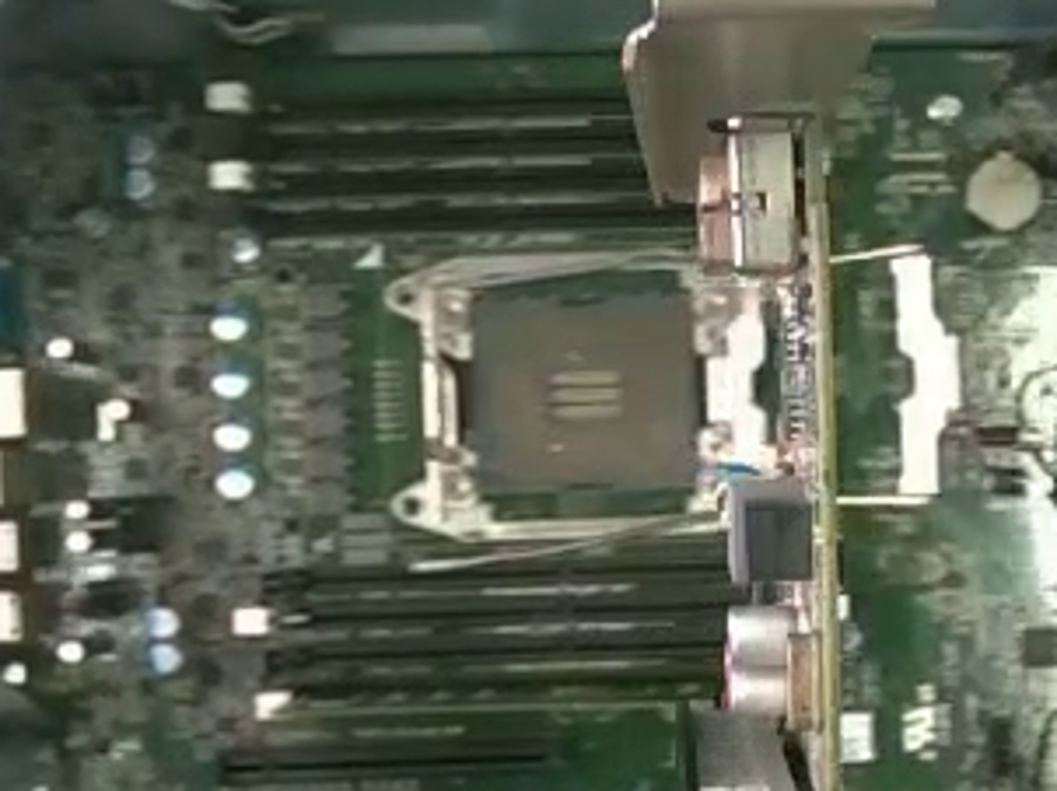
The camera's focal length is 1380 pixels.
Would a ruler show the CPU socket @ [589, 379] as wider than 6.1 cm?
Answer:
yes
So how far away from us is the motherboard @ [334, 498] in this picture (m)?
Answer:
0.363 m
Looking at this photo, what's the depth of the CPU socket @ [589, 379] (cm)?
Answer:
36.7 cm
